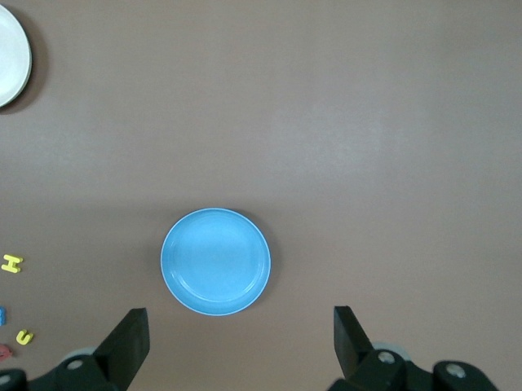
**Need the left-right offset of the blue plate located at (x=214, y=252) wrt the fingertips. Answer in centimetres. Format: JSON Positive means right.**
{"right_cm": -7.4}

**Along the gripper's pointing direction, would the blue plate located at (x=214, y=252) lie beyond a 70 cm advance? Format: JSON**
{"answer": false}

